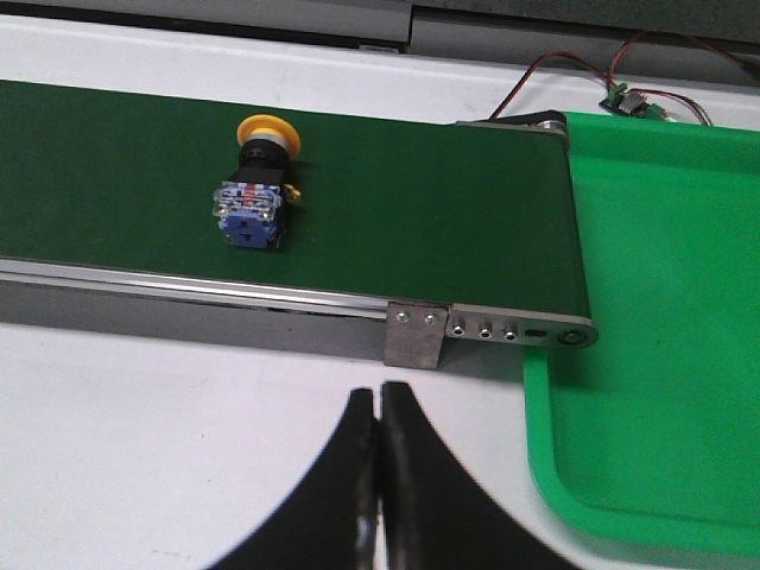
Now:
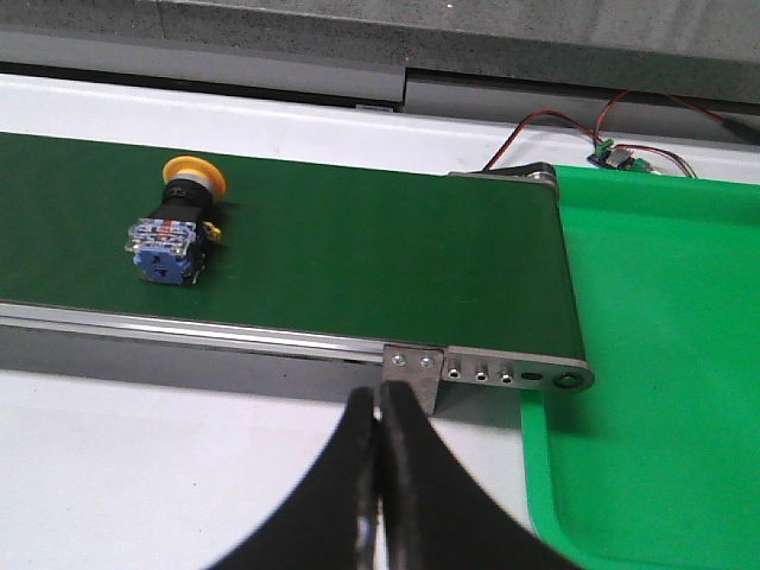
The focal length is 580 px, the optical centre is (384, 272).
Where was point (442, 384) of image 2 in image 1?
[446, 340]
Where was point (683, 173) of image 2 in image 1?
[698, 120]
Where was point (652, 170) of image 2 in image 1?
[666, 116]
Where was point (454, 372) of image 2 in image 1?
[458, 329]
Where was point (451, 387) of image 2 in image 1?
[455, 343]
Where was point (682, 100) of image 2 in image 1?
[701, 41]
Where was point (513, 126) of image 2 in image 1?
[524, 68]
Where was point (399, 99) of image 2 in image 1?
[405, 39]
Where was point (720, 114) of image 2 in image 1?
[739, 56]
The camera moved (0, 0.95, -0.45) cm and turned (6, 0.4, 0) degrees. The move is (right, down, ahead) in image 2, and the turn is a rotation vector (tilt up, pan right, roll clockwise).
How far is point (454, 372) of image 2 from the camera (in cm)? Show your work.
In image 1: (458, 329)
Lens distortion: small
With the camera's turn undone = (458, 329) rotated by (-6, -0.4, 0) degrees = (455, 391)
Parallax in y = 391 − 372 = 19 px
Pixels from centre = 391 − 272 = 119 px
Depth = (focal length × move down − pixels from centre × move ahead) ÷ parallax = (580 × 0.95 − 119 × (-0.45)) ÷ 19 = (551 − (-53.55)) ÷ 19 = 604.55 ÷ 19 = 31.8 cm
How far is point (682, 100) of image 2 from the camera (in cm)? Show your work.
In image 1: (701, 41)
Lens distortion: small
With the camera's turn undone = (701, 41) rotated by (-6, -0.4, 0) degrees = (685, 109)
Parallax in y = 109 − 100 = 9 px, too small to triangulate
Estimated depth ≈ 49.6 cm
